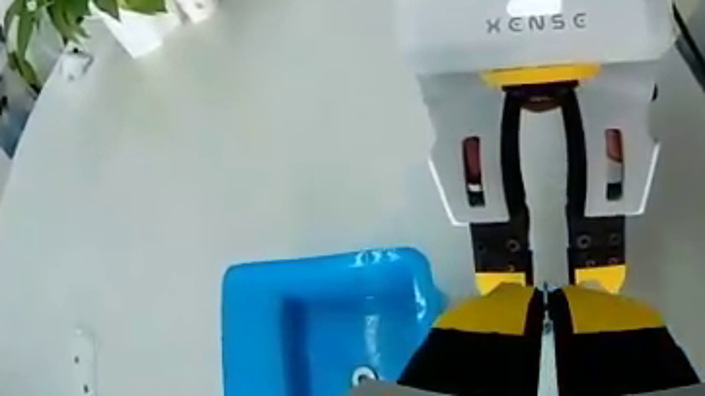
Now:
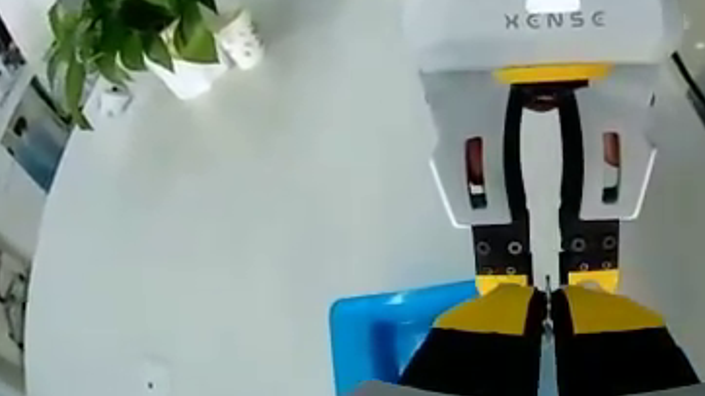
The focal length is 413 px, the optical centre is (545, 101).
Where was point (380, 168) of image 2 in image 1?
[318, 118]
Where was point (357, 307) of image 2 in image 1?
[262, 272]
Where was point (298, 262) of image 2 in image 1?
[222, 223]
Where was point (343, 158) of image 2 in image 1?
[281, 108]
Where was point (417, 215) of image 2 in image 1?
[352, 170]
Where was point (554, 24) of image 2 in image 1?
moved
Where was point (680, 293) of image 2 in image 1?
[670, 274]
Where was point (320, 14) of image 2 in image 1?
out of view
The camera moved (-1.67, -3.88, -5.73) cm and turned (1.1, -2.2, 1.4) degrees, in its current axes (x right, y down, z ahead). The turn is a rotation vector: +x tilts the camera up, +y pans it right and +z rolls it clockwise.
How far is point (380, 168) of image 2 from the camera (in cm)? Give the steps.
In image 1: (318, 118)
Lens distortion: too large to triangulate
Depth ≈ 35.5 cm
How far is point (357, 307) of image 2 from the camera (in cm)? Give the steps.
In image 1: (262, 272)
Lens distortion: too large to triangulate
Depth ≈ 22.7 cm
